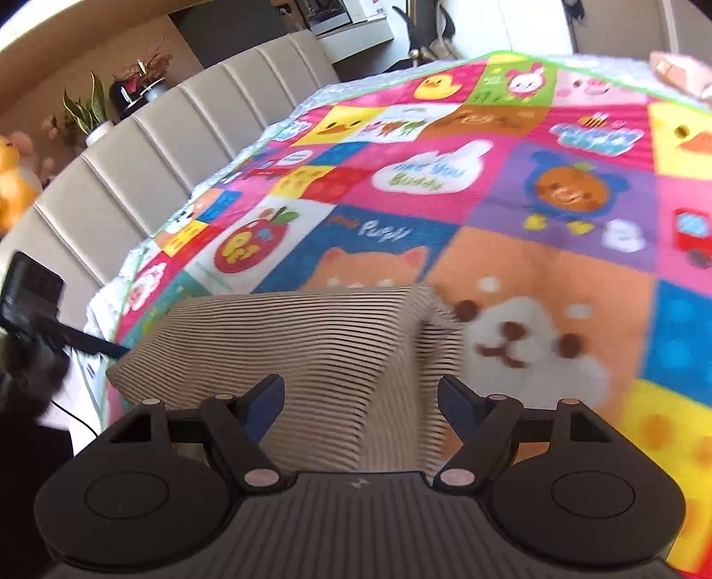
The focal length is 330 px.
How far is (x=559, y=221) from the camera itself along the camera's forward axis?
10.48 inches

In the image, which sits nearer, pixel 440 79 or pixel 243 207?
pixel 243 207

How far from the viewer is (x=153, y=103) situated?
0.705 meters

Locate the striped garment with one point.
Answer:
[312, 352]

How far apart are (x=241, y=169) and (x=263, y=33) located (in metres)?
1.320

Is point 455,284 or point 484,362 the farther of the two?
point 455,284

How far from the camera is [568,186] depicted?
11.53 inches

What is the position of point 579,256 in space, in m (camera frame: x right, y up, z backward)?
(0.184, 0.038, -0.233)

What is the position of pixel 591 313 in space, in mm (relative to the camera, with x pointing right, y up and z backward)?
(168, -8, -198)

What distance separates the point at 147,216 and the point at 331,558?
977 mm

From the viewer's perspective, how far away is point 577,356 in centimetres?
18.3

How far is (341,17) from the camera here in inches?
62.61

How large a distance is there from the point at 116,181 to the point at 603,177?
102.8cm

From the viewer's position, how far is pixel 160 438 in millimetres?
63

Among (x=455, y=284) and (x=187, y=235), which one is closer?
(x=455, y=284)

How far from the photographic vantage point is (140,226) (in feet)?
2.488

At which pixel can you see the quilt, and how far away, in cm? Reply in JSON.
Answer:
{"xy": [556, 187], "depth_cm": 29.9}

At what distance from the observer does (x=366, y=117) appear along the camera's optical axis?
0.700 meters

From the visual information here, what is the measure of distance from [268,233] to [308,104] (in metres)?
0.930
